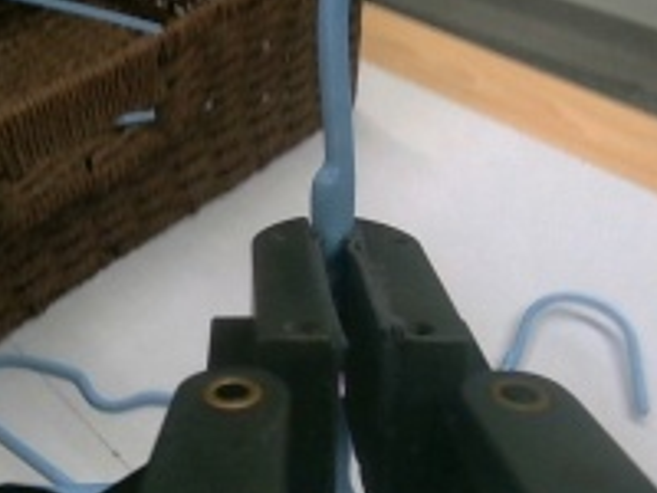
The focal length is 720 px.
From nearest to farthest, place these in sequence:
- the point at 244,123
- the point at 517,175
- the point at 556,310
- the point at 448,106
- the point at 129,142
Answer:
the point at 129,142, the point at 556,310, the point at 244,123, the point at 517,175, the point at 448,106

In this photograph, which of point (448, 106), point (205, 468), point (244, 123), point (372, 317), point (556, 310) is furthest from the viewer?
point (448, 106)

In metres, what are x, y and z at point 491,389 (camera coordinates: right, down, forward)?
(0.016, 0.014, 0.074)

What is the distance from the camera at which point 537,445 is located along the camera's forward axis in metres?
0.065

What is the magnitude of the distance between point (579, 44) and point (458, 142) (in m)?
1.507

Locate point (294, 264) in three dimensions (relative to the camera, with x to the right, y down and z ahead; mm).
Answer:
(-5, 2, 94)

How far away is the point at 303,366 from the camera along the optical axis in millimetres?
78

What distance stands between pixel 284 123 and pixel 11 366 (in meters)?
0.195

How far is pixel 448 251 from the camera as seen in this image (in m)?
0.370

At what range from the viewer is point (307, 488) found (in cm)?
8.0

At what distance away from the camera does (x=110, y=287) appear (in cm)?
34.6

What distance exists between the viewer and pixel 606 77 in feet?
5.534

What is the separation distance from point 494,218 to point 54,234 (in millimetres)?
224

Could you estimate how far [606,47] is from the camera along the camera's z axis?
1768 millimetres

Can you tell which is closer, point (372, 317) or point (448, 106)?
point (372, 317)

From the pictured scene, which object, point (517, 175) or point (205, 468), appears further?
point (517, 175)

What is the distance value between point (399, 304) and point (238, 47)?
0.923ft

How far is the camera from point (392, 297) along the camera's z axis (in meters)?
0.086

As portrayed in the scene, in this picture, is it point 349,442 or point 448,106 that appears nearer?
point 349,442

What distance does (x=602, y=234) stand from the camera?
0.380 m

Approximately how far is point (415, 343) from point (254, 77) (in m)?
0.310

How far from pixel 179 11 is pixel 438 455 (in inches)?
19.38

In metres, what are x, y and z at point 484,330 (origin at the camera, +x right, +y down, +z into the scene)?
(0.070, 0.038, 0.335)
